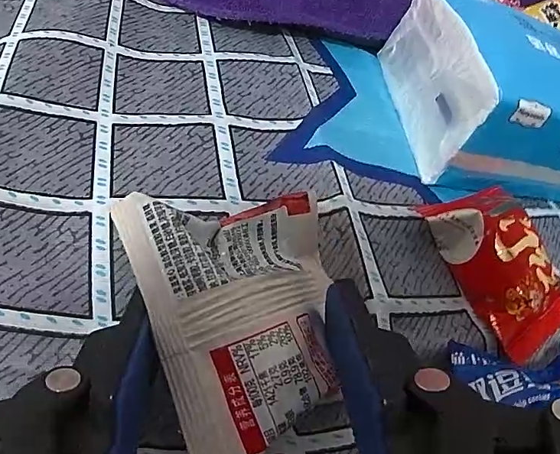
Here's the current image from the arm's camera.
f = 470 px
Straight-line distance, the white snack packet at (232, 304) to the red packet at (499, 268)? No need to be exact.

4 inches

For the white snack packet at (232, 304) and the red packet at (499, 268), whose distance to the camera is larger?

the red packet

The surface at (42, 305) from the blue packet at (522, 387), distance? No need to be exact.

5 inches

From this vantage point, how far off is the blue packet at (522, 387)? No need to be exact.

5 inches

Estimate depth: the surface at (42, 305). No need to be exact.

4 inches

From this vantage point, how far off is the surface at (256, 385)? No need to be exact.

4 inches

